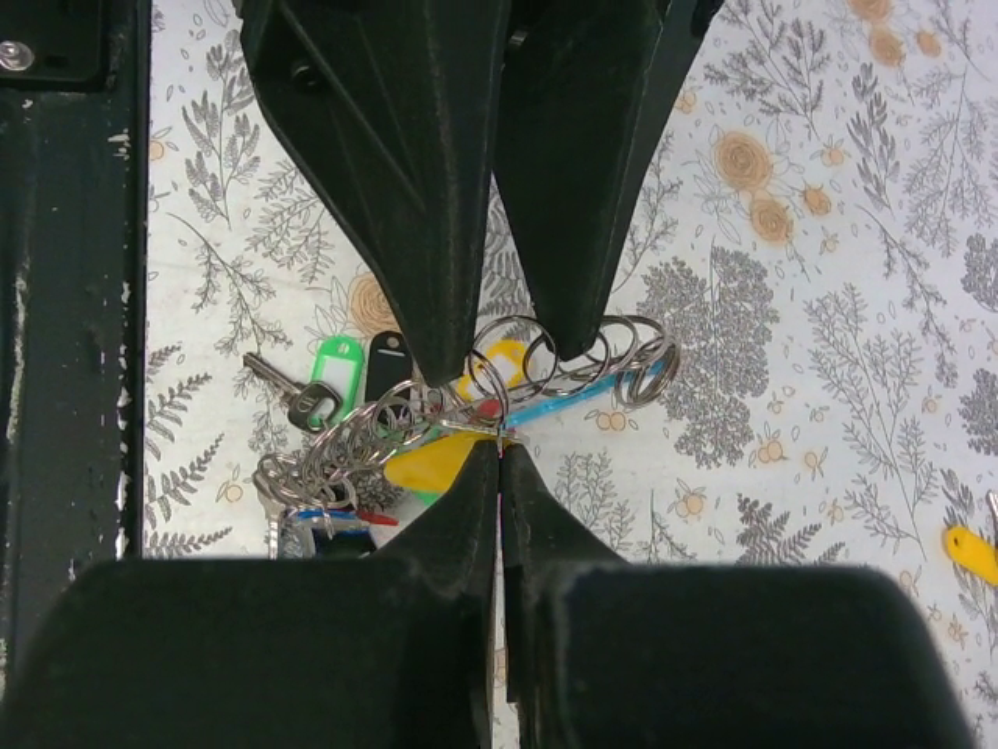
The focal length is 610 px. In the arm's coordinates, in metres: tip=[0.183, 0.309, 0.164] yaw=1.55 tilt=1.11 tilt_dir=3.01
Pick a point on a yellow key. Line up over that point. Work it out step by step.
Yellow key: at (969, 550)
Going straight down, the gripper lands at: (436, 488)
Gap right in the picture ≈ 0.311 m
Gap up in the picture ≈ -0.033 m
Picture right, in the arm's axes = (cos(yaw), sin(yaw)) = (cos(1.55), sin(1.55)) = (0.021, 1.000)
Picture up, in the arm's axes = (-sin(yaw), cos(yaw)) = (-1.000, 0.021)
Move = gap right × picture right + gap up × picture up = 0.311 × (0.021, 1.000) + (-0.033) × (-1.000, 0.021) = (0.040, 0.310) m
Goal = tip + move = (0.183, 0.309) + (0.040, 0.310) = (0.223, 0.619) m
Distance to move = √(0.040² + 0.310²) = 0.313 m
Lined up already (within 0.02 m)? 0.313 ≥ 0.02, so no
